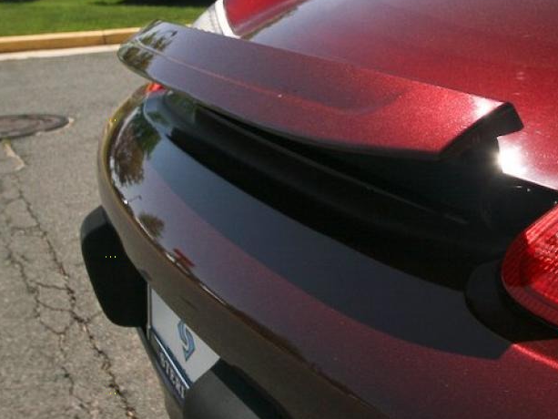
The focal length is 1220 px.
The dealer license plate seen at 177,347 and the spot at 528,93 are 0.83 m apart.
The spot at 489,82 and the spot at 370,286 are 0.40 m apart.
Seen from the camera, the spot at 106,335 lies further off than the spot at 528,93 by about 1.34 m.
The depth of the dealer license plate is 2.28 m.
The z-distance from the camera to the spot at 489,82 is 2.01 m.
